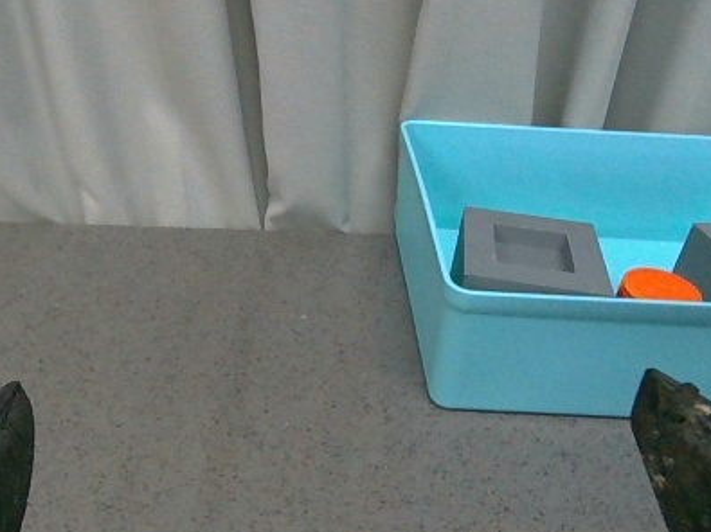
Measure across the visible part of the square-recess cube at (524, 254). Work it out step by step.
Actual span ≈ 9.4 cm
Opposite edges: (457, 245), (605, 265)
Span in pixels = √((605 − 457)² + (265 − 245)²) = 149 px
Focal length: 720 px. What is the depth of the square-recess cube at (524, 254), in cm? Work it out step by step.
Depth = focal length × actual span ÷ span in pixels = 720 × 9.4 ÷ 149 = 45.4 cm
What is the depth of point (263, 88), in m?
0.557
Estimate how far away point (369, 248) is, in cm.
63.1
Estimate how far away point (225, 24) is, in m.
0.545
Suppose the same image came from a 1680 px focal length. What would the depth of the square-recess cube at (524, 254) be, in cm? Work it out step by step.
Depth = focal length × actual span ÷ span in pixels = 1680 × 9.4 ÷ 149 = 106.0 cm
